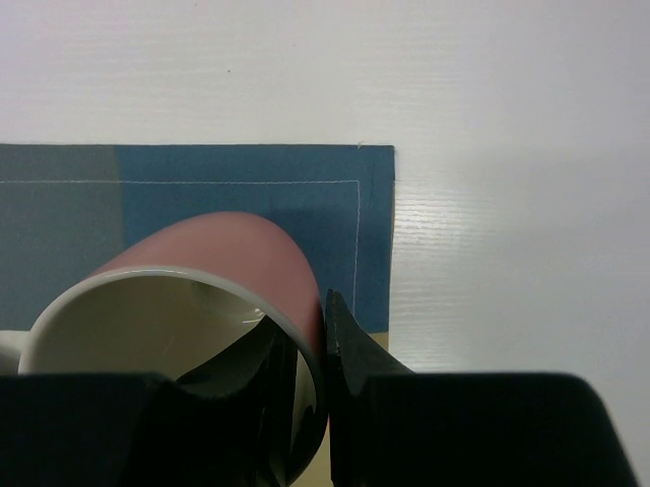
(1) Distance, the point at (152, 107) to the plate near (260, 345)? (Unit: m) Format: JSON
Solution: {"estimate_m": null}
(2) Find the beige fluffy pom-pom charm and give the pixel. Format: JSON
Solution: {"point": null}
